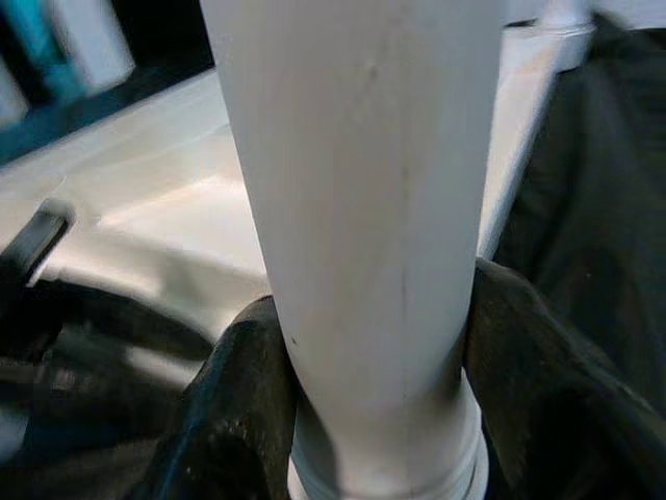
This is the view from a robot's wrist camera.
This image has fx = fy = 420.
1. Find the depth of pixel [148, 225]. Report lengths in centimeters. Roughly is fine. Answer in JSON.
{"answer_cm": 27}
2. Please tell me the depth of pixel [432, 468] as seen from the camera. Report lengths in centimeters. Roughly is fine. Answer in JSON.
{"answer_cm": 8}
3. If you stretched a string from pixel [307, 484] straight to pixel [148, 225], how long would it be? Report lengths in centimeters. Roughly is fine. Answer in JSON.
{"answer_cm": 22}
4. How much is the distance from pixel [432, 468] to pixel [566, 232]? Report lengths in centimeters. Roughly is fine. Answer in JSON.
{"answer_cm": 22}
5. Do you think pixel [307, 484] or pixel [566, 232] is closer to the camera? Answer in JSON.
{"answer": "pixel [307, 484]"}
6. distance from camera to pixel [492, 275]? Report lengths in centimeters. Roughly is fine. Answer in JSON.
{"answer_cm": 8}
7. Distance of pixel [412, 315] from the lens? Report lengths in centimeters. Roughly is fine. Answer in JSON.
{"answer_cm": 6}
